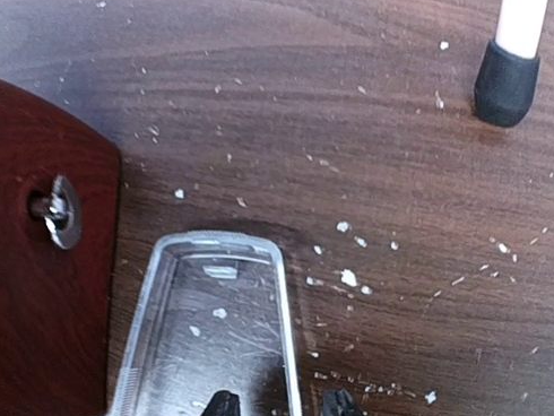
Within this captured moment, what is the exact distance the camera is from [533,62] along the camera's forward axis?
9.0cm

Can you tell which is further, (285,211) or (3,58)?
(3,58)

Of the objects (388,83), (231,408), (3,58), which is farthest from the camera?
(3,58)

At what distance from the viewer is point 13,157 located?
83 millimetres

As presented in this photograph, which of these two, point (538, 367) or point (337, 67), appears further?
point (337, 67)

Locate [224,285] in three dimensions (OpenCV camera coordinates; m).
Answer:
(-0.016, 0.024, 0.115)

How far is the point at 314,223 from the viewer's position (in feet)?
0.383

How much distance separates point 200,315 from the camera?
11.4cm

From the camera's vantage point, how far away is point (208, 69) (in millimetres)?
138

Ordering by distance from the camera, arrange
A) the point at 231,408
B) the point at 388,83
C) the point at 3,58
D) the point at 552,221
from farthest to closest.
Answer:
the point at 3,58
the point at 388,83
the point at 552,221
the point at 231,408

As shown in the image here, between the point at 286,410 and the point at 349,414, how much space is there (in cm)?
3.3

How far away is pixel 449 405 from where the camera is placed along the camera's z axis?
9.6 centimetres

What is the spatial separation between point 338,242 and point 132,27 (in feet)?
0.424

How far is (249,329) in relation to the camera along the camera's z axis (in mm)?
111

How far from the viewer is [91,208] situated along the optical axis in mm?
112

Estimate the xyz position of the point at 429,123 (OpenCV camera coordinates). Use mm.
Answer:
(50, -28, 118)

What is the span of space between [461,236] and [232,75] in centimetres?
9.7

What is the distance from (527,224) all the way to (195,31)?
0.470 ft

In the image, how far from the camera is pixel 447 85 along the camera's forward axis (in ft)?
0.395

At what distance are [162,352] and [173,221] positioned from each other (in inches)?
1.70

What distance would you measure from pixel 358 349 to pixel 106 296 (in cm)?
8.3

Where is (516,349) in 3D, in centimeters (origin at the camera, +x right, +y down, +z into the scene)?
(7.3, 4.3, 9.6)
